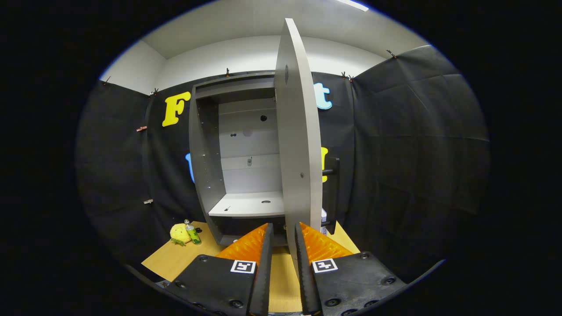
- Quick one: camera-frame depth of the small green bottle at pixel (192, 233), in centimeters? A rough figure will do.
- 58 cm, roughly.
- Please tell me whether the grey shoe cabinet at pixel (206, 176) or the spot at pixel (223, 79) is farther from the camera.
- My answer is the grey shoe cabinet at pixel (206, 176).
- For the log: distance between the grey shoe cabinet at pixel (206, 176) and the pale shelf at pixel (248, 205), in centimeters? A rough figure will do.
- The distance is about 23 cm.
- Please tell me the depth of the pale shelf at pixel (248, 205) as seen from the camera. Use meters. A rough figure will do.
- That's 0.59 m.
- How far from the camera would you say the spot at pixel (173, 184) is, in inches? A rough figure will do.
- The spot at pixel (173, 184) sits about 32 in away.
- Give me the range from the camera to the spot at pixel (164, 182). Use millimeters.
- Maybe 786 mm.
